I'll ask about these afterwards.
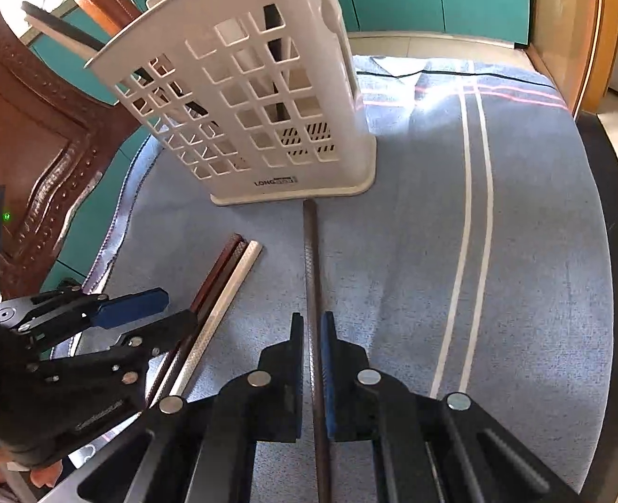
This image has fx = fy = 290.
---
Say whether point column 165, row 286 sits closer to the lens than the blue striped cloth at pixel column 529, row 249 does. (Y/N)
N.
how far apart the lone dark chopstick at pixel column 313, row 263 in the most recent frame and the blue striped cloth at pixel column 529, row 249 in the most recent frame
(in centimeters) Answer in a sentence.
The straight-line distance between the lone dark chopstick at pixel column 313, row 263 in the most recent frame and the blue striped cloth at pixel column 529, row 249 in the most recent frame is 12.8 cm.
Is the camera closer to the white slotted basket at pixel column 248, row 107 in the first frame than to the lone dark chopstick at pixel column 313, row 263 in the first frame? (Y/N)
Y.
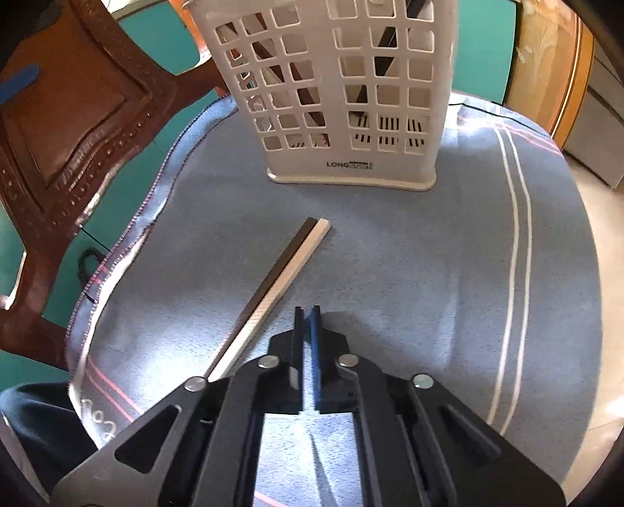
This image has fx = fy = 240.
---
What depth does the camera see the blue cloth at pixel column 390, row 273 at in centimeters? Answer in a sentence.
Relative to the camera, the blue cloth at pixel column 390, row 273 sits at a depth of 14.1 cm.
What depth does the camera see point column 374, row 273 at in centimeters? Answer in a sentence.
From where the picture was taken, point column 374, row 273 is about 14.3 cm away.
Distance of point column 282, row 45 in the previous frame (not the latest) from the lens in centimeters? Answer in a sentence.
In camera coordinates, point column 282, row 45 in the previous frame (not the latest) has a depth of 11.0 cm.
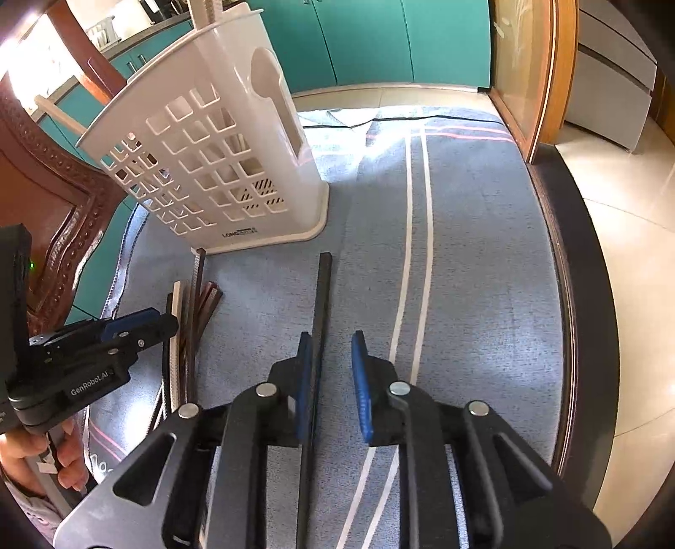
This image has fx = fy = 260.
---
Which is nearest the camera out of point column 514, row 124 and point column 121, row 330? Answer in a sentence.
Of point column 514, row 124 and point column 121, row 330, the one in front from the camera's view is point column 121, row 330.
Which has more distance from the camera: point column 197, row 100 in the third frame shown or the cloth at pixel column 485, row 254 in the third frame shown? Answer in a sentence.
Of the cloth at pixel column 485, row 254 in the third frame shown and point column 197, row 100 in the third frame shown, the one farther from the camera is the cloth at pixel column 485, row 254 in the third frame shown.
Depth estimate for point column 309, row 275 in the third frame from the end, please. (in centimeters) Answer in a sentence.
Seen from the camera, point column 309, row 275 in the third frame from the end lies at a depth of 16.8 cm.
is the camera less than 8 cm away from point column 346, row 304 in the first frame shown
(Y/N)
N.
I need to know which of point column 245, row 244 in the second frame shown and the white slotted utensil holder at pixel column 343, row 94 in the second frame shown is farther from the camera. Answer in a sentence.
Given point column 245, row 244 in the second frame shown and the white slotted utensil holder at pixel column 343, row 94 in the second frame shown, the farther one from the lens is point column 245, row 244 in the second frame shown.
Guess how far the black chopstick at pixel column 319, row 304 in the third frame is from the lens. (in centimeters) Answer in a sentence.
The range from the camera to the black chopstick at pixel column 319, row 304 in the third frame is 16.1 cm.
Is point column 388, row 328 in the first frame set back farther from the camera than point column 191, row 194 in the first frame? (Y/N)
N.
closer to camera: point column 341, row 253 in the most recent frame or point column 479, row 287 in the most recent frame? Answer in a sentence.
Comparing point column 341, row 253 in the most recent frame and point column 479, row 287 in the most recent frame, the smaller distance from the camera belongs to point column 479, row 287 in the most recent frame.
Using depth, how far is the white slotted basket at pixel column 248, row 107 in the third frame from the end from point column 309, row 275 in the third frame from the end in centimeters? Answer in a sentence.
In the real scene, the white slotted basket at pixel column 248, row 107 in the third frame from the end and point column 309, row 275 in the third frame from the end are separated by 10.2 cm, point to point.
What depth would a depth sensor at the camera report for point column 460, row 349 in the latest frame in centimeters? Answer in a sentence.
Along the camera's viewing axis, point column 460, row 349 in the latest frame is 12.4 cm out.
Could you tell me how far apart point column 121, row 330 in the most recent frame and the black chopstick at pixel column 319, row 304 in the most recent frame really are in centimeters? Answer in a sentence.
The direct distance between point column 121, row 330 in the most recent frame and the black chopstick at pixel column 319, row 304 in the most recent frame works out to 13.2 cm.
